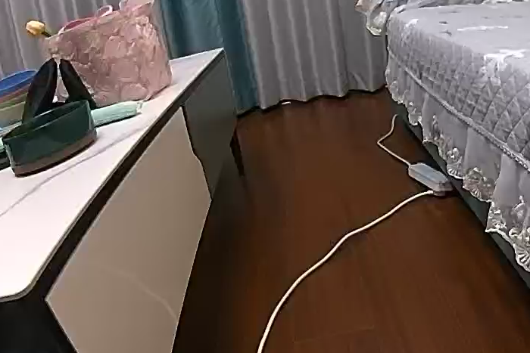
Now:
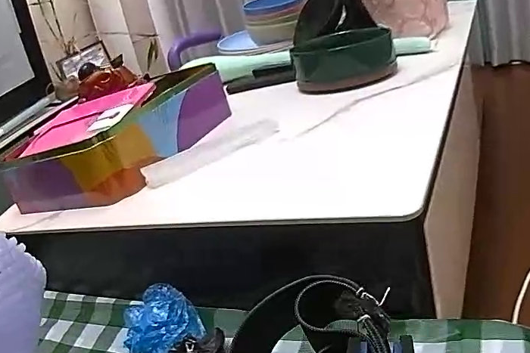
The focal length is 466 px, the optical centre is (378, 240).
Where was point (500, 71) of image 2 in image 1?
[269, 114]
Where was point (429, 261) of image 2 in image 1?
[64, 330]
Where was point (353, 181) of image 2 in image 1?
[2, 265]
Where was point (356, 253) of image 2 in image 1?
[2, 331]
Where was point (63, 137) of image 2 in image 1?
out of view
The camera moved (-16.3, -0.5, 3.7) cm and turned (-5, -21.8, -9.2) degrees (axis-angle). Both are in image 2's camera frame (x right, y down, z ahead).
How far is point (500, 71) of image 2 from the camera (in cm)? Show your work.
In image 1: (269, 114)
Lens distortion: too large to triangulate
Estimated depth ≈ 194.0 cm
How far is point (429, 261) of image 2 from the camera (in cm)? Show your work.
In image 1: (64, 330)
Lens distortion: too large to triangulate
Estimated depth ≈ 33.2 cm
